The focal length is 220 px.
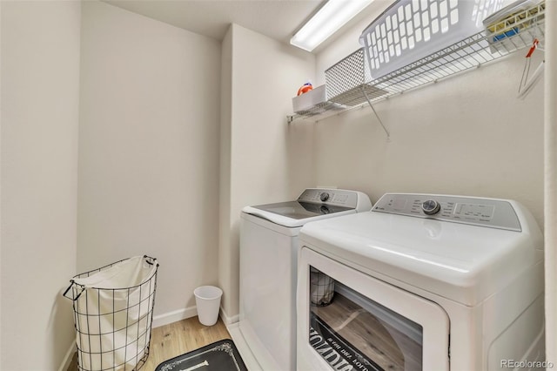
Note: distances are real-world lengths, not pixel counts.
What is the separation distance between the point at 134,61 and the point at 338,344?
2.27m

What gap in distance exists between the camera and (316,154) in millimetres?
2186

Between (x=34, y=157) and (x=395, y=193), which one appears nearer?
(x=34, y=157)

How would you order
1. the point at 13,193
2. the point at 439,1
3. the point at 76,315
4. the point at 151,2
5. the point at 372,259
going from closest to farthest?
the point at 372,259
the point at 13,193
the point at 439,1
the point at 76,315
the point at 151,2

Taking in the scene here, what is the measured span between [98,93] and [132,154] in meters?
0.47

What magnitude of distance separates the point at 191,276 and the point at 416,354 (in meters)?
1.75

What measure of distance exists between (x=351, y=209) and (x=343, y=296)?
0.67m

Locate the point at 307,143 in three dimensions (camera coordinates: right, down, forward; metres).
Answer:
(0.29, -0.42, 2.18)

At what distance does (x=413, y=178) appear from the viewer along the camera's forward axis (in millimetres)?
1358

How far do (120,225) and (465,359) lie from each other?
1.99 m

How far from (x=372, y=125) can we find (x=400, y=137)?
25 centimetres

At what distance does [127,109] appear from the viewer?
5.45ft

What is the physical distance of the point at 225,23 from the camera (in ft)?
5.84

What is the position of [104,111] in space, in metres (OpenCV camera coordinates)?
(-1.27, -0.55, 1.59)

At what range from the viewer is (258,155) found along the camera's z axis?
6.17 ft

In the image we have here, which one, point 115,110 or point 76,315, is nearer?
point 76,315

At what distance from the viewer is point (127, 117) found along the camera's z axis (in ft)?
5.45

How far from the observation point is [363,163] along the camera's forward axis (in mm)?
1688

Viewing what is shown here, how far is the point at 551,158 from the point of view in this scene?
0.37m

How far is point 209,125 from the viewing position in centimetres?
196

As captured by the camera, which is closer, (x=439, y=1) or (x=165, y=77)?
(x=439, y=1)

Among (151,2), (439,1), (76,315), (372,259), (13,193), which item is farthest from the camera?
(151,2)

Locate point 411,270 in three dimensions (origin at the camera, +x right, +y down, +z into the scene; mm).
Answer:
(356, 228, 581)
